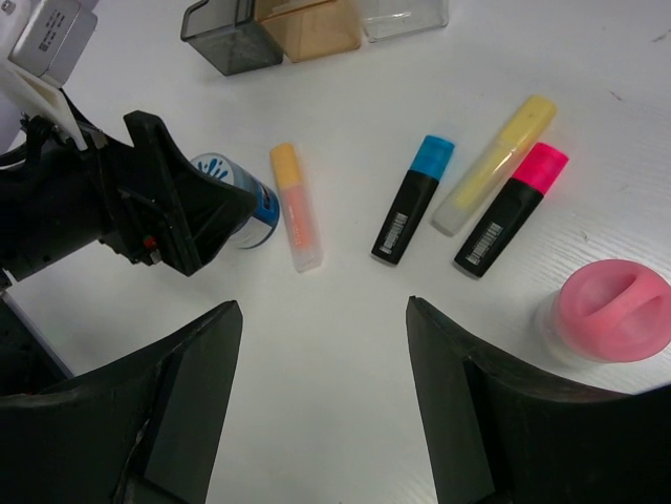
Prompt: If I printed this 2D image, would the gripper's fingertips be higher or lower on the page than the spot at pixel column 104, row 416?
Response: Higher.

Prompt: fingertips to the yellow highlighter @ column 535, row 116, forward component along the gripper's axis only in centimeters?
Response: Approximately 18.4 cm.

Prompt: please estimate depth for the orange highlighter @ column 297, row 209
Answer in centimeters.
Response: Approximately 35.5 cm.

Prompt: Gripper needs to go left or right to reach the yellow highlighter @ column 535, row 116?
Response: Right.

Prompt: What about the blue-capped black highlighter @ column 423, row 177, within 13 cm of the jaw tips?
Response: No.

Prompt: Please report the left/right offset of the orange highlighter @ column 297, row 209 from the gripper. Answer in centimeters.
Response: Left: 2.8 cm.

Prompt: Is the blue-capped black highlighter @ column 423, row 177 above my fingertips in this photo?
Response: Yes.

